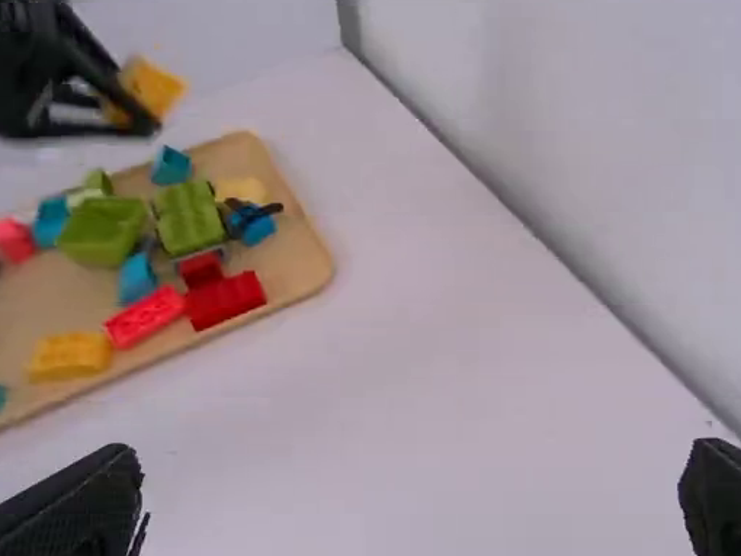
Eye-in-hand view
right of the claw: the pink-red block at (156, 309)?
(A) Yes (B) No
B
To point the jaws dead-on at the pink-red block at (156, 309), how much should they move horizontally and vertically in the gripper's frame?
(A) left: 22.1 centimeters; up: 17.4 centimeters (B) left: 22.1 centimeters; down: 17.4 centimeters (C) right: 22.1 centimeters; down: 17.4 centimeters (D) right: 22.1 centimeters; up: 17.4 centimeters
B
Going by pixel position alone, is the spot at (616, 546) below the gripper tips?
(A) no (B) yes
B
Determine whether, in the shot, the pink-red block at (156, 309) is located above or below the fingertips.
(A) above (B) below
A
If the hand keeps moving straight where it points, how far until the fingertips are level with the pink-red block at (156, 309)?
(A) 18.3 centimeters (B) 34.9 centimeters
B
